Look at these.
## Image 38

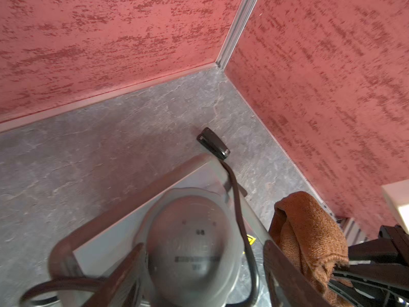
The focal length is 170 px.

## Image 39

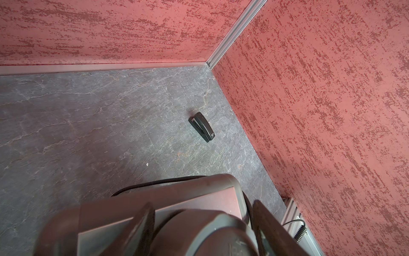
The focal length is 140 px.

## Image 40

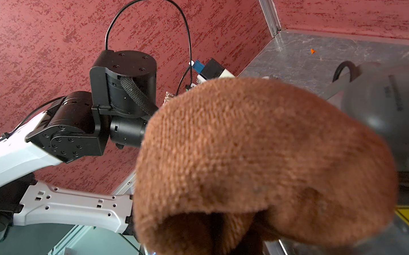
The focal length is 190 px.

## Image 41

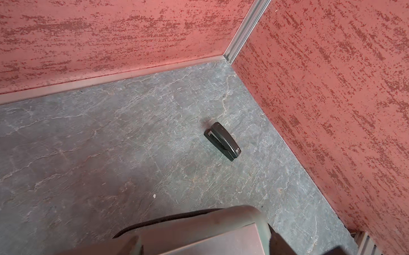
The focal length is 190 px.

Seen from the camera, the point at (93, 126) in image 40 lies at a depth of 25.3 cm.
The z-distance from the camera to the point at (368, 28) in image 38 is 38.9 cm.
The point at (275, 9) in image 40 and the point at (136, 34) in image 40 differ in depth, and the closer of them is the point at (136, 34) in image 40.
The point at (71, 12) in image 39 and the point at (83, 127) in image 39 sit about 21.9 cm from each other.
